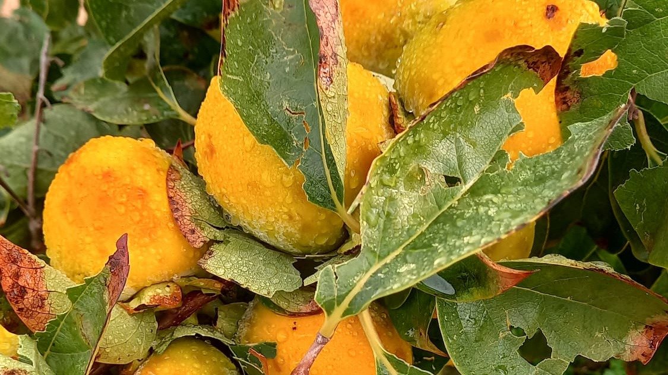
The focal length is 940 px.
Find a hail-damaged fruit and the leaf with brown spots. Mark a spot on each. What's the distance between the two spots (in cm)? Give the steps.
Hail-damaged fruit: at (281, 183), depth: about 27.6 cm
Leaf with brown spots: at (192, 204), depth: about 29.9 cm
Gap across the image: about 3.0 cm
Depth gap = 29.9 - 27.6 = 2.3 cm
Distance = sqrt(gap across the image^2 + depth gap^2) = sqrt(3.0^2 + 2.3^2) = 3.8 cm
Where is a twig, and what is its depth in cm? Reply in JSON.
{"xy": [35, 144], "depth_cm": 39.5}
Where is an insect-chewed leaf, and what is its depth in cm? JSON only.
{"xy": [458, 187], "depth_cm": 24.5}
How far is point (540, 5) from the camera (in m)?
0.278
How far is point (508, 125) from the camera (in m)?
0.250
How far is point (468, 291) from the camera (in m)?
0.259
